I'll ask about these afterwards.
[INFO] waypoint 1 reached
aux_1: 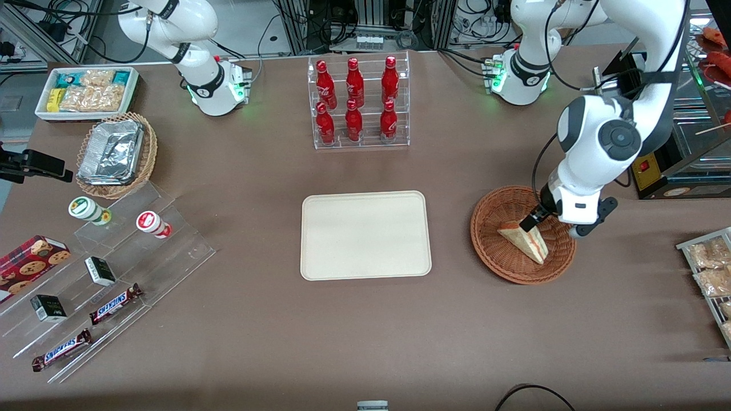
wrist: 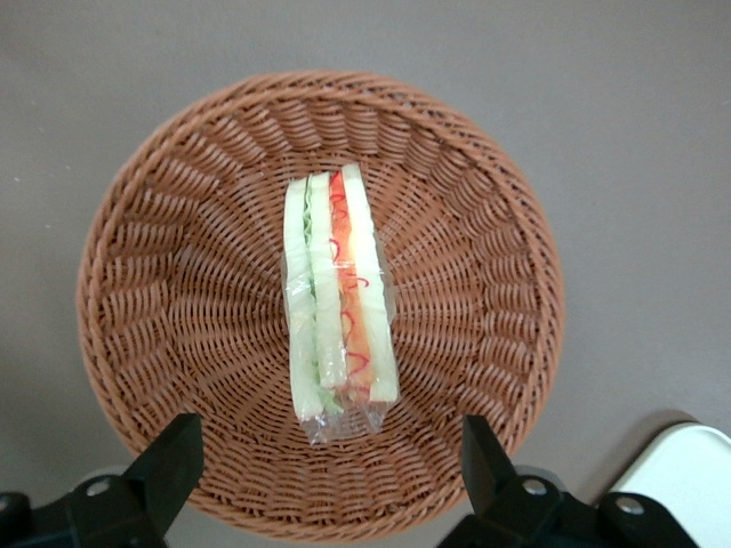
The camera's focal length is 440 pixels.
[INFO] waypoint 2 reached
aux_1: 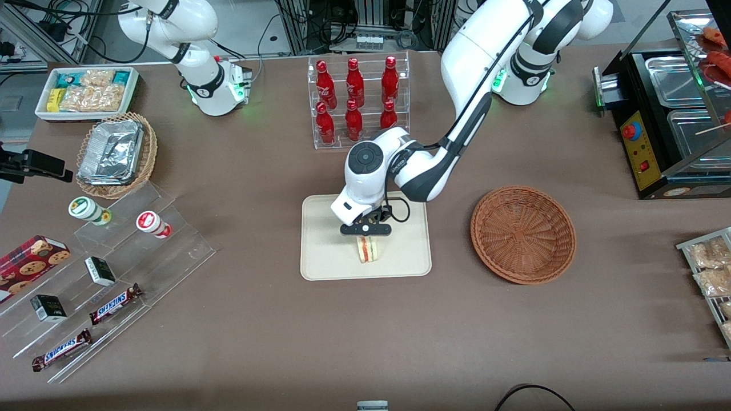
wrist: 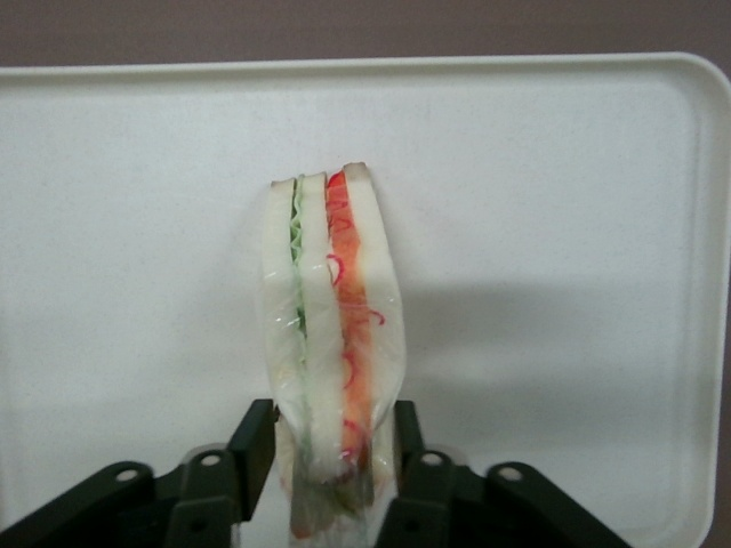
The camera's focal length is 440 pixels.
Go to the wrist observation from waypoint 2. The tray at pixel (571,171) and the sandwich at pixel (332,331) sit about 149 millimeters from each other.
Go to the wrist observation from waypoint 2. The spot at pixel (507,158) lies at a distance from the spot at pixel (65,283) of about 225 millimeters.
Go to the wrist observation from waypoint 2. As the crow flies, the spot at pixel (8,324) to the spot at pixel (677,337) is 340 millimeters.
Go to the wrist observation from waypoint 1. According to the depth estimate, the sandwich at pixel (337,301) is 213 millimeters from the camera.
